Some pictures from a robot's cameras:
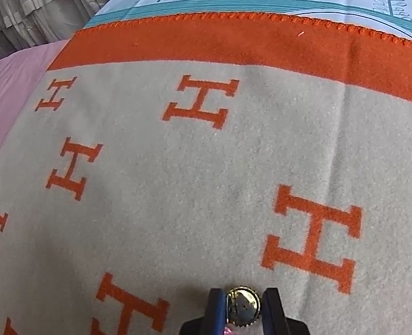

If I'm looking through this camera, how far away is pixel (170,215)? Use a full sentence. From where the picture was taken, pixel (170,215) is about 6.2 in away.
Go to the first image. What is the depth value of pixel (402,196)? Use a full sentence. The depth of pixel (402,196) is 4.9 in.
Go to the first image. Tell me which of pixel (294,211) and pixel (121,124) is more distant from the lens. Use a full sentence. Of pixel (294,211) and pixel (121,124), the one sitting further away is pixel (121,124).
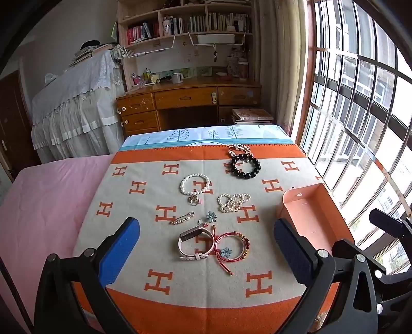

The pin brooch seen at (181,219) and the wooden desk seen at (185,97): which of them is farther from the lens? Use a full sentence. Comparing how far the pin brooch seen at (181,219) and the wooden desk seen at (185,97) are from the camera, the farther is the wooden desk.
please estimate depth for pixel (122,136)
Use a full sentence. From the lens, pixel (122,136) is about 52.9 in away.
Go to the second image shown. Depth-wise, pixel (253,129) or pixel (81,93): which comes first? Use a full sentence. Checking pixel (253,129) against pixel (81,93), the one with less depth is pixel (253,129).
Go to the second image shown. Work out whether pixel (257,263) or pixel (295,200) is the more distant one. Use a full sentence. Depth comparison of pixel (257,263) and pixel (295,200): the farther is pixel (295,200).
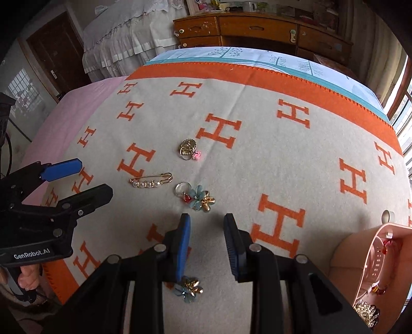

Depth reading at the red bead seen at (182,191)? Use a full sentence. From the lens, the red bead seen at (182,191) is about 5.9 in away.
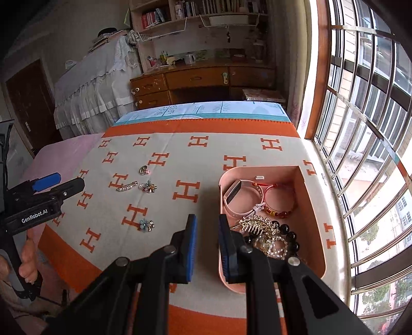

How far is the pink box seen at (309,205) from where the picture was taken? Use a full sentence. The pink box seen at (309,205) has a depth from the camera of 7.2 in.
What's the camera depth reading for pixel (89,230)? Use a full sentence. Along the camera's viewing axis, pixel (89,230) is 9.5 in out.
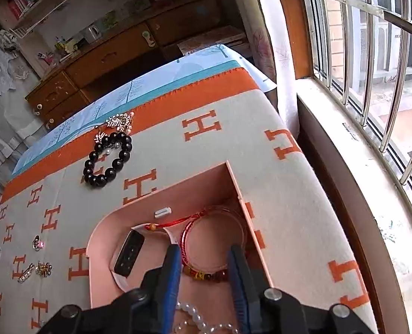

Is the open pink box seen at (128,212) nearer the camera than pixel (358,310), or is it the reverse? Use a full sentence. Between the open pink box seen at (128,212) and pixel (358,310), the one closer to the camera is pixel (358,310).
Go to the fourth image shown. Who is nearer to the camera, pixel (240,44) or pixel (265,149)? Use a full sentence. Of pixel (240,44) and pixel (265,149), the lower depth value goes to pixel (265,149).
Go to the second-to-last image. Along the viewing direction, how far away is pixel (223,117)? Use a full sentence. The estimated depth of pixel (223,117) from the camera is 17.7 in.
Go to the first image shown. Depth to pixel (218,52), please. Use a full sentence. The z-distance from the camera to pixel (218,52) is 8.5 in.
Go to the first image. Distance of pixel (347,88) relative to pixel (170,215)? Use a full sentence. The real-world distance between pixel (170,215) and pixel (347,88) is approximately 5.4 in.
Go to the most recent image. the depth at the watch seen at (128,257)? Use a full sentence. Seen from the camera, the watch seen at (128,257) lies at a depth of 7.1 in.
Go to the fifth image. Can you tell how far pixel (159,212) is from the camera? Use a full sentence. The range from the camera to pixel (159,212) is 7.2 in.
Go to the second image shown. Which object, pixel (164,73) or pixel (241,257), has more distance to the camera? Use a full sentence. Measured from the camera, the farther of pixel (164,73) and pixel (241,257) is pixel (164,73).
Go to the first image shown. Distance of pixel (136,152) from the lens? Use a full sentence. Along the camera's viewing axis, pixel (136,152) is 7.3 in out.
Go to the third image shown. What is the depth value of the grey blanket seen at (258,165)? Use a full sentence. The distance between the camera and the grey blanket seen at (258,165) comes out to 5.8 in.
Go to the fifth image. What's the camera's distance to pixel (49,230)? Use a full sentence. Pixel (49,230) sits 10.6 in from the camera.
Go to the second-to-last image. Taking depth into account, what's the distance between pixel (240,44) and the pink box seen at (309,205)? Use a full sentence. From pixel (240,44) to the pink box seen at (309,205) it is 63.3 in.
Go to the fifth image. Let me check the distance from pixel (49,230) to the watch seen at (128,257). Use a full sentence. The vector from pixel (49,230) to the watch seen at (128,257) has a length of 7.3 in.
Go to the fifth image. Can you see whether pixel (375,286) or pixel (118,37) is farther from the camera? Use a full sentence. Ranking pixel (375,286) and pixel (118,37) by depth, the farther comes out as pixel (118,37).
